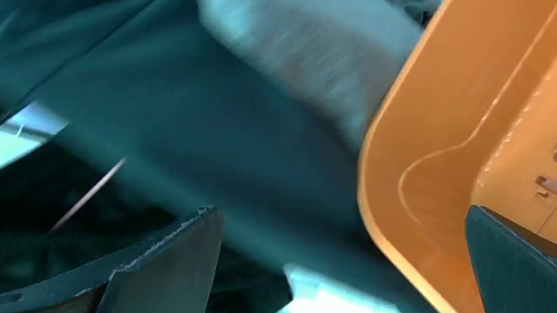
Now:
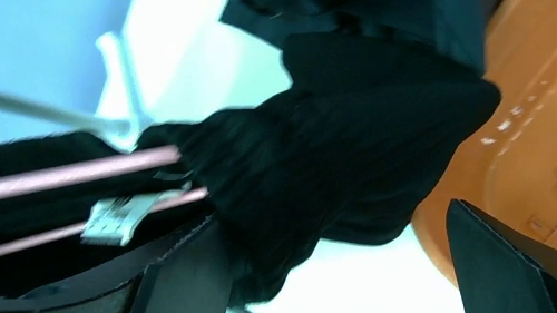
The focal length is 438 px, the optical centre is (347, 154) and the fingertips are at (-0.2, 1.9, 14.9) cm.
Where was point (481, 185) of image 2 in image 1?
[469, 197]
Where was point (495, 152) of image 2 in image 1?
[479, 167]
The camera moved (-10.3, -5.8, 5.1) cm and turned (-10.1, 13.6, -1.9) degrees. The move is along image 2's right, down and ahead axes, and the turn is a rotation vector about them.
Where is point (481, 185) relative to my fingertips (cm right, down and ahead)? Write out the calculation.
Same point in image 1: (469, 197)
Lens distortion: small
Corrected for the turn = (469, 197) rotated by (10.1, -13.6, 1.9) degrees = (361, 121)
Disparity in x = 361 - 481 = -120 px
Pixels from centre = 361 - 347 = 14 px
Depth = (focal length * move right - pixels from centre * move ahead) / disparity = (438 * (-10.3) - 14 * 5.1) / (-120) = (-4511.4 - 71.4) / (-120) = -4582.8 / (-120) = 38.2 cm
Right of the camera = (x - centre x) * depth / focal length = (481 - 347) * 38.2 / 438 = 11.7 cm
Down from the camera = (y - centre y) * depth / focal length = (185 - 154) * 38.2 / 438 = 2.7 cm
From the fingertips = (right, down, depth) - fingertips = (11.7, 2.7, 38.2) - (-0.2, 1.9, 14.9) = (11.9, 0.8, 23.3) cm
If I closed now, would that point be between the fingertips? no
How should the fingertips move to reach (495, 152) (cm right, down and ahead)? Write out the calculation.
Same point in image 1: (479, 167)
Lens distortion: small
Corrected for the turn = (479, 167) rotated by (10.1, -13.6, 1.9) degrees = (373, 93)
Disparity in x = 373 - 495 = -122 px
Pixels from centre = 373 - 347 = 26 px
Depth = (focal length * move right - pixels from centre * move ahead) / disparity = (438 * (-10.3) - 26 * 5.1) / (-122) = (-4511.4 - 132.6) / (-122) = -4644 / (-122) = 38.1 cm
Right of the camera = (x - centre x) * depth / focal length = (495 - 347) * 38.1 / 438 = 12.9 cm
Down from the camera = (y - centre y) * depth / focal length = (152 - 154) * 38.1 / 438 = -0.2 cm
From the fingertips = (right, down, depth) - fingertips = (12.9, -0.2, 38.1) - (-0.2, 1.9, 14.9) = (13.1, -2.1, 23.2) cm
If I closed now, would that point be between the fingertips? no
